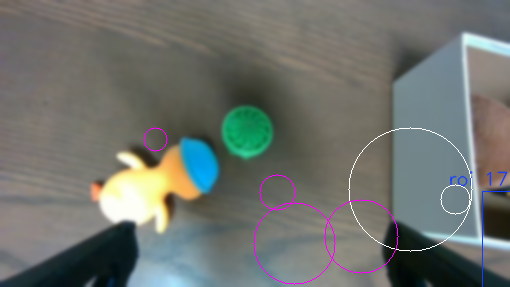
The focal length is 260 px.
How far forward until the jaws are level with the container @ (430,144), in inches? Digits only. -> 6.1
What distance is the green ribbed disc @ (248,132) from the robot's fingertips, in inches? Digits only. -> 6.7
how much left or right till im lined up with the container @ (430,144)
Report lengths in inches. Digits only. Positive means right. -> 6.7
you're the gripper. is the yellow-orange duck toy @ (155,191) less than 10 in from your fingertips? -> Yes.
